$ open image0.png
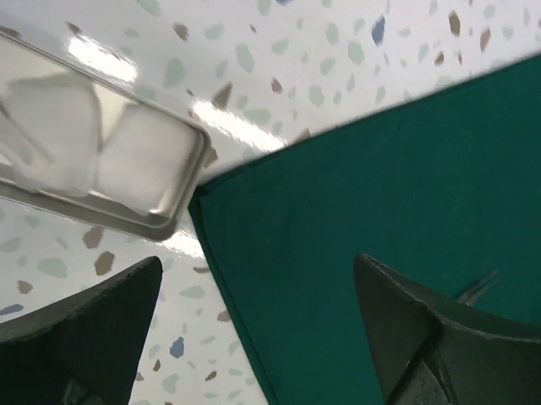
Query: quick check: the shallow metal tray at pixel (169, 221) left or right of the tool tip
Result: left
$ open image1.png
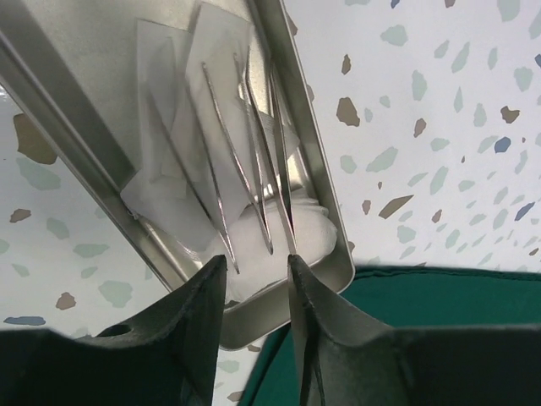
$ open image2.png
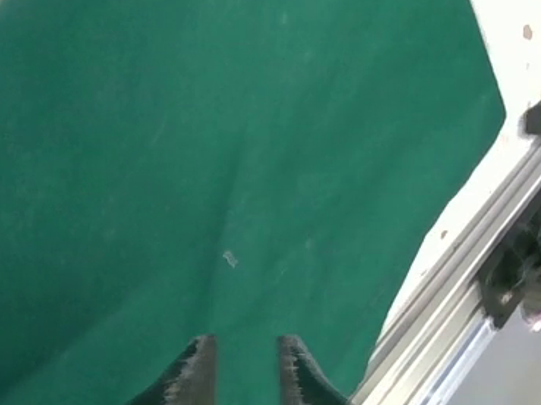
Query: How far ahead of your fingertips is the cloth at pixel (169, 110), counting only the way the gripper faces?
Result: 11.9 cm
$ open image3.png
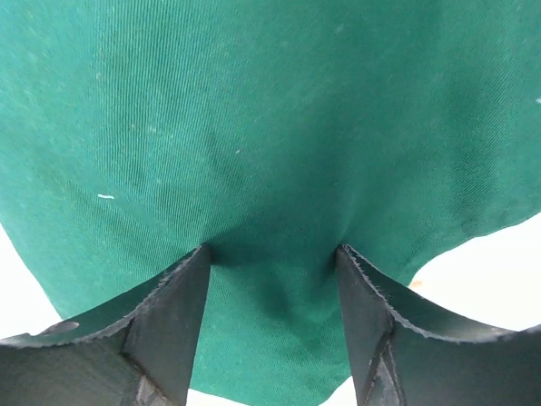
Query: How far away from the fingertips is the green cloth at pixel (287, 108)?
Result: 6.3 cm
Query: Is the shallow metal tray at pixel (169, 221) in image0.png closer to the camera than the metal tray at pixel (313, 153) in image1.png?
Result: no
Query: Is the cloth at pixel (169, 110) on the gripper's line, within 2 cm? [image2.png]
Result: no
